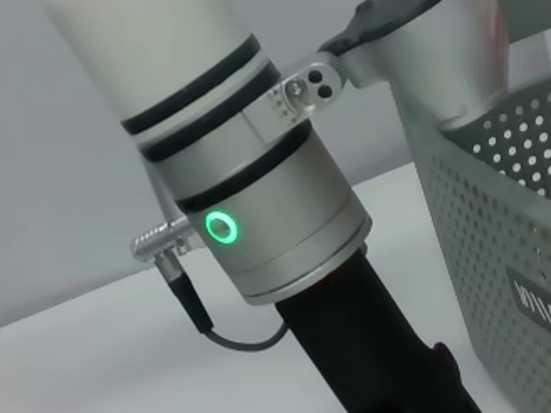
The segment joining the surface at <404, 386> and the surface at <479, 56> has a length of 132 millimetres.
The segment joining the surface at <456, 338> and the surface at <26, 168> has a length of 377 millimetres.
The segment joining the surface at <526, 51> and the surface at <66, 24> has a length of 579 millimetres.
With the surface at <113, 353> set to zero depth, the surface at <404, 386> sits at -315 millimetres.
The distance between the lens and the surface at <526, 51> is 862 millimetres.
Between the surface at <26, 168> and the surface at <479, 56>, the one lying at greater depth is the surface at <26, 168>.
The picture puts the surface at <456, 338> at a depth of 600 millimetres.
